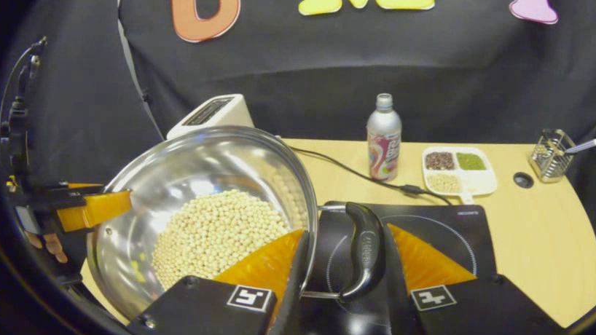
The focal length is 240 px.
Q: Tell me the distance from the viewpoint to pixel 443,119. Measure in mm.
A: About 586 mm.
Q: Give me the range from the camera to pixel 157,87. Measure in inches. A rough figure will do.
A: About 28 in.
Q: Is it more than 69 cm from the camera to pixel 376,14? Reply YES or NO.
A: NO.
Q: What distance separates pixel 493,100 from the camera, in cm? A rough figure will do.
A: About 48 cm.
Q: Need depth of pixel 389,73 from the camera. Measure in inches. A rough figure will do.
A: About 22 in.
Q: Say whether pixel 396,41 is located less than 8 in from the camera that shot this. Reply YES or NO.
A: NO.
